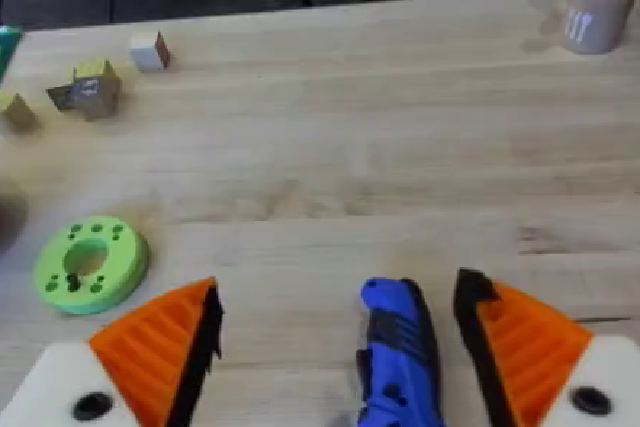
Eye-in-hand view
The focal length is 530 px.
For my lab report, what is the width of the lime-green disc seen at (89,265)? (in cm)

About 9.1cm.

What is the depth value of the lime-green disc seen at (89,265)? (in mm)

About 455mm.

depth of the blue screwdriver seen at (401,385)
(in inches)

About 13.3in.

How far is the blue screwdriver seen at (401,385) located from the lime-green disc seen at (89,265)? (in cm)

About 28.6cm.

